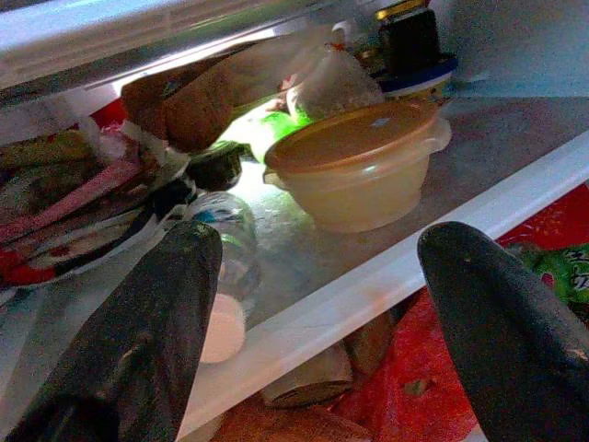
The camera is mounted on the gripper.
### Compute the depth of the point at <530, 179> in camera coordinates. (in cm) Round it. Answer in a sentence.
The point at <530, 179> sits about 25 centimetres away.

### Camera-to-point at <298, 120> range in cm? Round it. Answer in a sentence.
The depth is 45 centimetres.

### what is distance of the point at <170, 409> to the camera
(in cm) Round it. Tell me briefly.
7 centimetres, roughly.

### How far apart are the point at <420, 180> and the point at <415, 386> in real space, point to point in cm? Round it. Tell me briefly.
Around 16 centimetres, point to point.

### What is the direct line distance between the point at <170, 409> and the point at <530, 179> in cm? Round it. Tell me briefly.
Roughly 26 centimetres in a straight line.

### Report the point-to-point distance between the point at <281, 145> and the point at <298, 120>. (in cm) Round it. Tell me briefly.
Looks like 15 centimetres.

